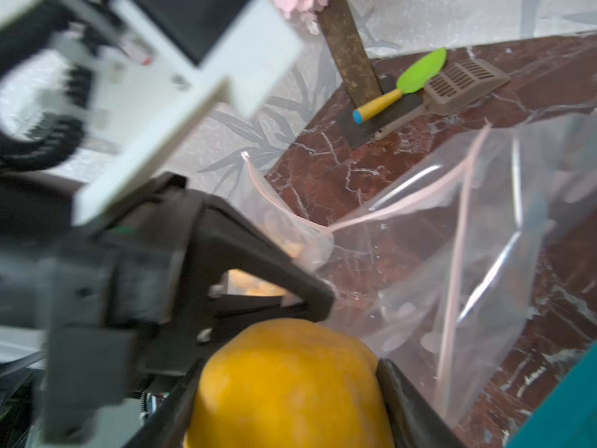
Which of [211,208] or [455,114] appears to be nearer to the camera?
[211,208]

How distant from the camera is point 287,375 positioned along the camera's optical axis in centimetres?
7.1

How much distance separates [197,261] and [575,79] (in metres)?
0.485

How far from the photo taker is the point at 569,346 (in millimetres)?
212

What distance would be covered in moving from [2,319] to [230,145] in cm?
61.6

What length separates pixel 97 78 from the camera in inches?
3.29

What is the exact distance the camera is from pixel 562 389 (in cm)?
13.3

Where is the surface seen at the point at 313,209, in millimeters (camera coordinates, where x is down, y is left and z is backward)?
(-25, -28, -475)

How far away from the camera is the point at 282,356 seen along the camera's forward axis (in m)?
0.075

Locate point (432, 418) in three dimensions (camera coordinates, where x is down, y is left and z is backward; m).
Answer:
(0.047, -0.035, -0.065)

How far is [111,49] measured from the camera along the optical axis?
0.270 feet

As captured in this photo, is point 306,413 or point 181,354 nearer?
point 306,413

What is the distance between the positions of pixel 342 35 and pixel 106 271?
480 mm

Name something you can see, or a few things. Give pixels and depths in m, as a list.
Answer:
- orange potato (287, 384): 0.069 m

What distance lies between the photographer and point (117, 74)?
84mm

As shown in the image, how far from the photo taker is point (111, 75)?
0.276 ft

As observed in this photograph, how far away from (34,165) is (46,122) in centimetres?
1.5

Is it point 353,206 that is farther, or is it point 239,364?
point 353,206
